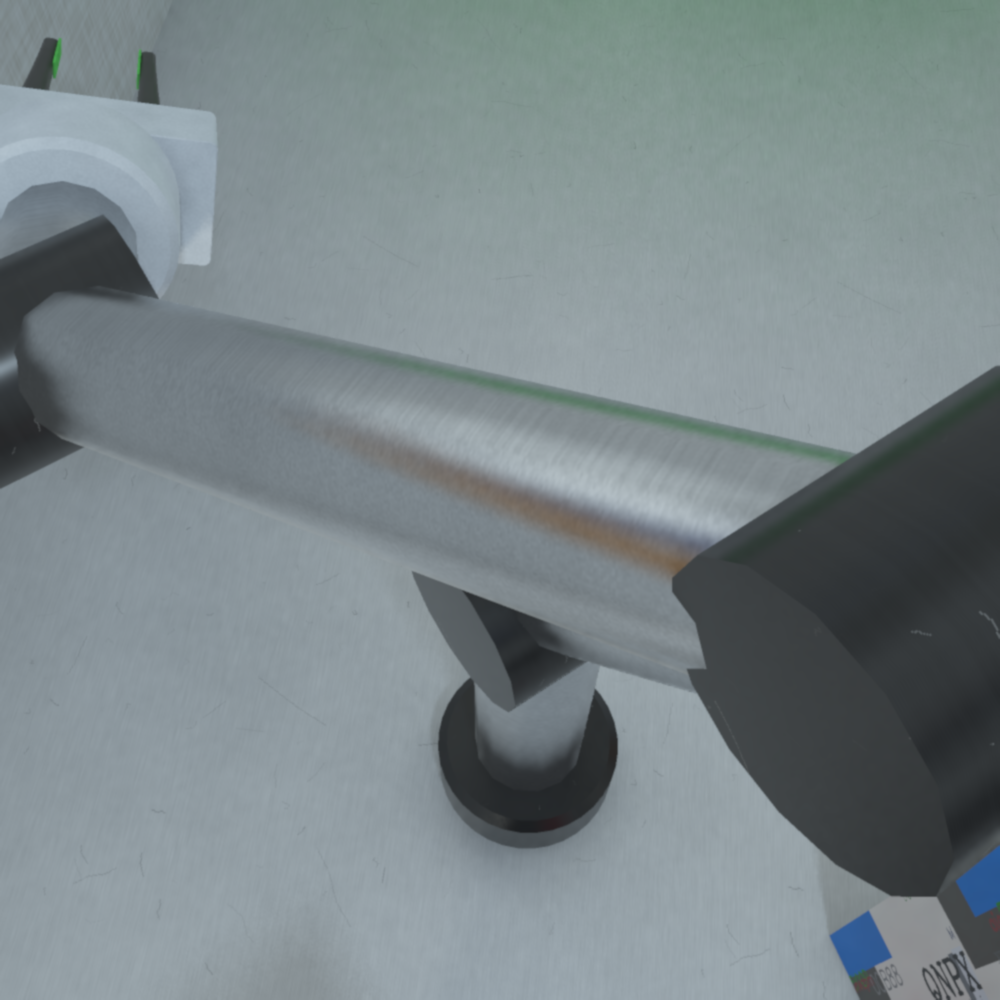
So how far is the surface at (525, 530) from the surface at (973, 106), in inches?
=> approximately 26.1 in
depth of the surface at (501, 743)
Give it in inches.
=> approximately 16.8 in
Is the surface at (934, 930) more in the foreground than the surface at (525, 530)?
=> no
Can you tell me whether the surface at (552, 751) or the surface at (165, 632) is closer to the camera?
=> the surface at (552, 751)
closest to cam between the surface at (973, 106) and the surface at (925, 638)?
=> the surface at (925, 638)
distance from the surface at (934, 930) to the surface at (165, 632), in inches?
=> approximately 13.9 in
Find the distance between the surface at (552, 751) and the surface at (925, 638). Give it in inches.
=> approximately 11.6 in
